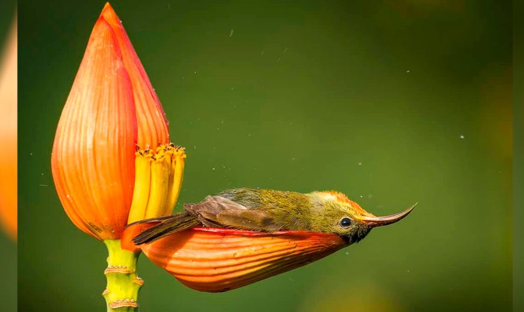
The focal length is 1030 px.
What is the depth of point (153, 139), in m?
0.401
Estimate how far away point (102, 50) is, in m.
0.404
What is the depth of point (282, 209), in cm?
40.3
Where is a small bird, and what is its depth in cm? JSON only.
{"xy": [272, 214], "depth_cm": 39.8}
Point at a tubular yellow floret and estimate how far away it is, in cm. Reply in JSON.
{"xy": [156, 181], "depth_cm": 40.0}
